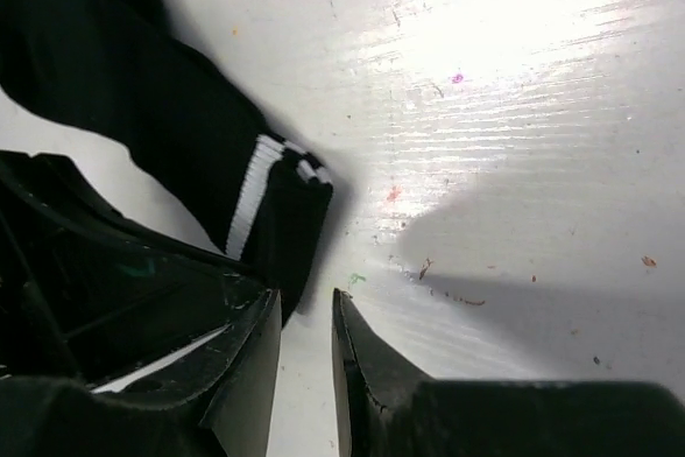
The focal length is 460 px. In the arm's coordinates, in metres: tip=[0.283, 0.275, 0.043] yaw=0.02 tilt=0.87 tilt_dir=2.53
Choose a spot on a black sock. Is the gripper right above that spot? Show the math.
Black sock: pixel (85, 63)
Going straight down, the gripper lands at: (368, 271)
Error right in the image ≈ -0.169 m
Error up in the image ≈ 0.070 m
Image right, in the arm's axes = (cos(yaw), sin(yaw)) = (cos(0.02), sin(0.02)) = (1.000, 0.020)
Image up, in the arm's axes = (-sin(yaw), cos(yaw)) = (-0.020, 1.000)
Move = error right × image right + error up × image up = -0.169 × (1.000, 0.020) + 0.070 × (-0.020, 1.000) = (-0.170, 0.067) m
New position = tip + move = (0.283, 0.275) + (-0.170, 0.067) = (0.113, 0.342) m
Distance to move = √((-0.170)² + 0.067²) = 0.183 m
Lined up (within 0.02 m)? 0.183 ≥ 0.02, so no
